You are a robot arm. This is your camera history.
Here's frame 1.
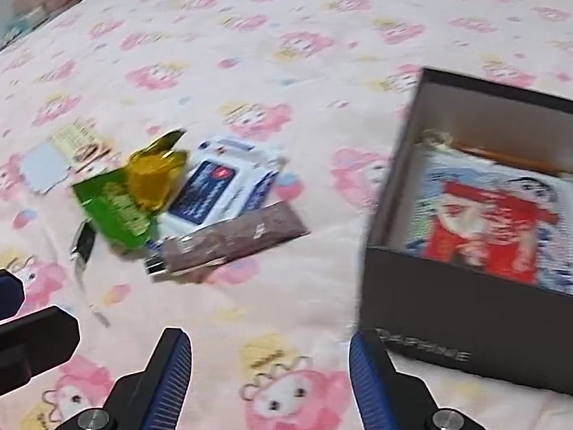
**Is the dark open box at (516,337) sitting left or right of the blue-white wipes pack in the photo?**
right

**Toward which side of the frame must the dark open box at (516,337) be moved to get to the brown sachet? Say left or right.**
left

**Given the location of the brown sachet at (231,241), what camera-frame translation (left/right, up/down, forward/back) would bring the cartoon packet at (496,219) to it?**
left 21.8 cm, then down 1.9 cm, then forward 5.6 cm

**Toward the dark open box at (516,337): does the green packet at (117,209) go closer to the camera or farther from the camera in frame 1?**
closer

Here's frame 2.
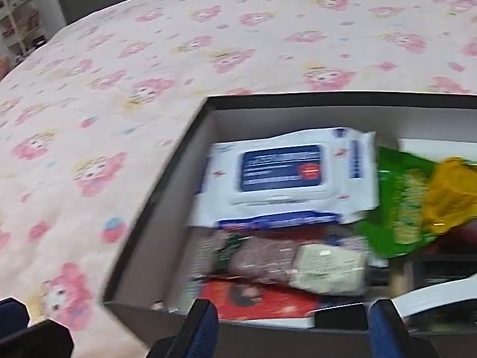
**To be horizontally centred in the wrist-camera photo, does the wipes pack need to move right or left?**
left

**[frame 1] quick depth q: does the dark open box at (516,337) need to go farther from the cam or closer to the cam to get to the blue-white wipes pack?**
farther

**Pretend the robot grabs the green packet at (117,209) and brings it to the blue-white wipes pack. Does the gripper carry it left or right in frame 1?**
right

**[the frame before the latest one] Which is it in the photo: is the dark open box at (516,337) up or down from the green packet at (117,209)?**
down

